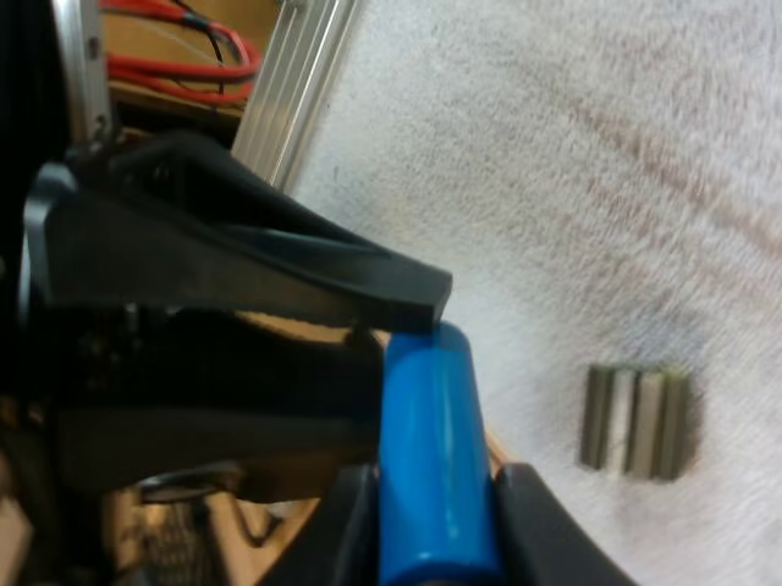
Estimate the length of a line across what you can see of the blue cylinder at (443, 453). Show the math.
Real size ≈ 1.5 cm
Endpoints: (380, 456), (486, 452)
Size in the image = √((486 − 380)² + (456 − 452)²) = 106 px
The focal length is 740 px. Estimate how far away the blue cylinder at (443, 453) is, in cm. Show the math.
Depth = focal length × real size ÷ size in the image = 740 × 1.5 ÷ 106 = 10.5 cm
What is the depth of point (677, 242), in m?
0.31
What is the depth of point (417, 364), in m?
0.12
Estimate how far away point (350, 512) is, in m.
0.09
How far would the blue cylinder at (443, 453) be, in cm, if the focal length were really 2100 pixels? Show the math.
Depth = focal length × real size ÷ size in the image = 2100 × 1.5 ÷ 106 = 29.7 cm
